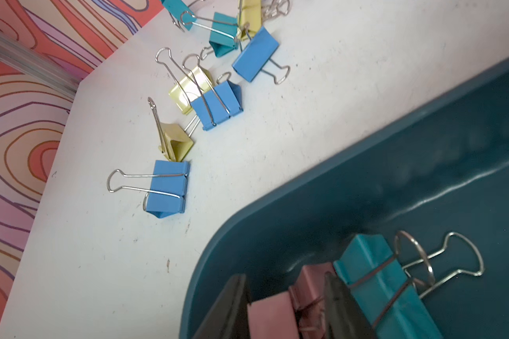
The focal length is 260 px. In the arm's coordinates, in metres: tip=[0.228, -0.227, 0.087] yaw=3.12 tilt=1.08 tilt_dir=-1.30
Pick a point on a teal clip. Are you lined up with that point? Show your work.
Teal clip: pixel (386, 295)
Where the gripper would land if lowered straight down: (347, 299)
Gap right in the image ≈ 0.026 m
Gap up in the image ≈ 0.001 m
Image right, in the arm's axes = (cos(yaw), sin(yaw)) = (cos(3.12), sin(3.12)) = (-1.000, 0.022)
Image up, in the arm's axes = (-sin(yaw), cos(yaw)) = (-0.022, -1.000)
Move = gap right × image right + gap up × image up = 0.026 × (-1.000, 0.022) + 0.001 × (-0.022, -1.000) = (-0.026, 0.000) m
New position = tip + move = (0.228, -0.227) + (-0.026, 0.000) = (0.202, -0.227) m
Distance to move = √((-0.026)² + 0.000²) = 0.026 m
Lined up (within 0.02 m)? 0.026 ≥ 0.02, so no
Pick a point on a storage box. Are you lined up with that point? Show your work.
Storage box: pixel (435, 140)
Where the gripper would land if lowered straight down: (347, 299)
Gap right in the image ≈ 0.063 m
Gap up in the image ≈ 0.056 m
Image right, in the arm's axes = (cos(yaw), sin(yaw)) = (cos(3.12), sin(3.12)) = (-1.000, 0.022)
Image up, in the arm's axes = (-sin(yaw), cos(yaw)) = (-0.022, -1.000)
Move = gap right × image right + gap up × image up = 0.063 × (-1.000, 0.022) + 0.056 × (-0.022, -1.000) = (-0.064, -0.055) m
New position = tip + move = (0.228, -0.227) + (-0.064, -0.055) = (0.164, -0.282) m
Distance to move = √((-0.064)² + (-0.055)²) = 0.084 m
Lined up (within 0.02 m)? 0.084 ≥ 0.02, so no
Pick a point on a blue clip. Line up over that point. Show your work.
Blue clip: pixel (167, 186)
Where the gripper would land if lowered straight down: (347, 299)
Gap right in the image ≈ -0.167 m
Gap up in the image ≈ 0.094 m
Image right, in the arm's axes = (cos(yaw), sin(yaw)) = (cos(3.12), sin(3.12)) = (-1.000, 0.022)
Image up, in the arm's axes = (-sin(yaw), cos(yaw)) = (-0.022, -1.000)
Move = gap right × image right + gap up × image up = -0.167 × (-1.000, 0.022) + 0.094 × (-0.022, -1.000) = (0.165, -0.098) m
New position = tip + move = (0.228, -0.227) + (0.165, -0.098) = (0.393, -0.325) m
Distance to move = √(0.165² + (-0.098)²) = 0.192 m
Lined up before the move (within 0.02 m)? 0.192 ≥ 0.02, so no
